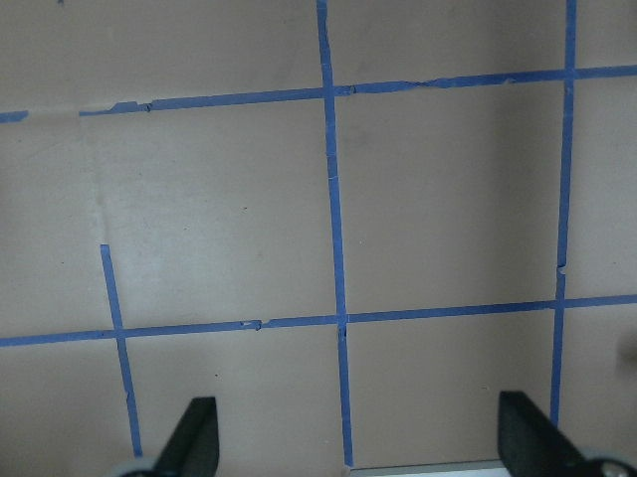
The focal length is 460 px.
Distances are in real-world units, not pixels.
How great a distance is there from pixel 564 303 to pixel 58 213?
551mm

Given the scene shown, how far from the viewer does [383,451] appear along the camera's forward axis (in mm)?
546

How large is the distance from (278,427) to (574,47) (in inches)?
20.19

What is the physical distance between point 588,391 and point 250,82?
1.659ft

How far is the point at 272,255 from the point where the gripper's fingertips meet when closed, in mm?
343

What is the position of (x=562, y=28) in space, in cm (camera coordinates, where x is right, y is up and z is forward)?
(23.4, 20.4, 44.6)

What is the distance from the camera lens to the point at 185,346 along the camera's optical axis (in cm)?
51.7

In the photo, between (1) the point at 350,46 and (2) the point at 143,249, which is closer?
(1) the point at 350,46

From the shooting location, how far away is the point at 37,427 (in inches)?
21.22

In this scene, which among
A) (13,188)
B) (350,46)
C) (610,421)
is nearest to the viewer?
(350,46)

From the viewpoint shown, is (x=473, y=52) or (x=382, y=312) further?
(x=382, y=312)

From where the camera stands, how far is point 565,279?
500 millimetres

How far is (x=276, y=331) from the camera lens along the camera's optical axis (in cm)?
51.3

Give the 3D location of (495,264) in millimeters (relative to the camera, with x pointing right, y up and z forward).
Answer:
(187, -28, 497)

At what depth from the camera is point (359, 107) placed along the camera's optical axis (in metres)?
0.462

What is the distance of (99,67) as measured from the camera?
1.488 feet

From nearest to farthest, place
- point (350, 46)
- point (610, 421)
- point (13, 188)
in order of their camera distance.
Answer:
point (350, 46) < point (13, 188) < point (610, 421)

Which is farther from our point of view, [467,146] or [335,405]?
[335,405]

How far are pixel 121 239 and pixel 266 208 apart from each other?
157 millimetres

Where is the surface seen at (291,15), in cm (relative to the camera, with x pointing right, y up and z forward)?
(-2.8, 21.4, 44.4)

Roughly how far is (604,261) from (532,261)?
77 mm

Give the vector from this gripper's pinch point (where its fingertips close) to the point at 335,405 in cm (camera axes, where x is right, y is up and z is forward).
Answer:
(0.6, -13.5, 37.3)

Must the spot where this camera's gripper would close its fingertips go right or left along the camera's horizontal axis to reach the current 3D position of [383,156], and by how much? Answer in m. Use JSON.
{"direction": "right", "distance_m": 0.053}

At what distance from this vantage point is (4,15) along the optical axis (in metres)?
0.443

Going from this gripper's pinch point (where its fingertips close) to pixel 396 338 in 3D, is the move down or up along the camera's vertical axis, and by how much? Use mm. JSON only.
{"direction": "down", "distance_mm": 53}

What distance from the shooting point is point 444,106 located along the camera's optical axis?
0.462m

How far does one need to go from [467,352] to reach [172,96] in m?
0.415
